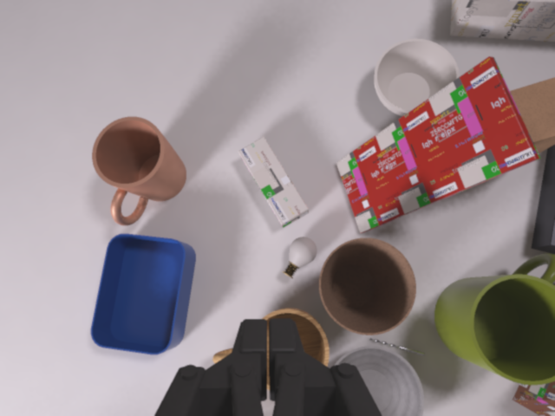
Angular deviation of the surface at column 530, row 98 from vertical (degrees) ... 90
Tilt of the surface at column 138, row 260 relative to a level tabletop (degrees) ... 0
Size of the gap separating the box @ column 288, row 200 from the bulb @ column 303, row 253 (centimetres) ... 2.0
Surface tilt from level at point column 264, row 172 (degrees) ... 0
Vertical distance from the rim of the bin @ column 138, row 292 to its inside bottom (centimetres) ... 3.8
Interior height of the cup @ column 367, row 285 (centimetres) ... 11.2
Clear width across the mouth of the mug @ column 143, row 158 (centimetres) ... 6.5
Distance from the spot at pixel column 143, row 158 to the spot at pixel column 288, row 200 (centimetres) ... 18.2
